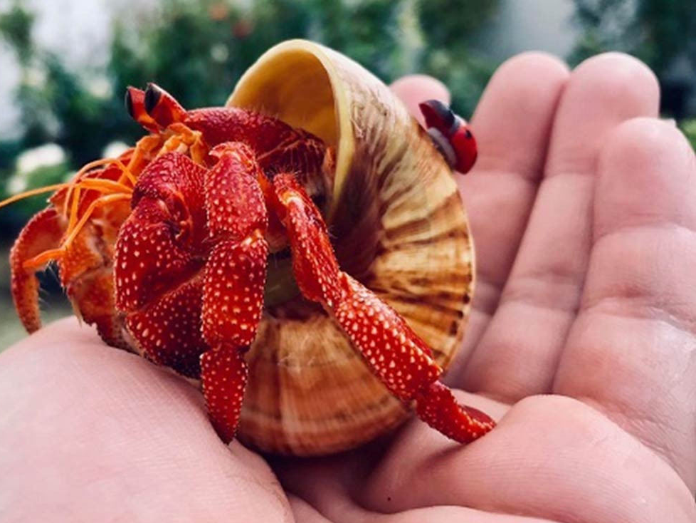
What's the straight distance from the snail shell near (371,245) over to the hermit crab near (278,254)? around 0.6 inches
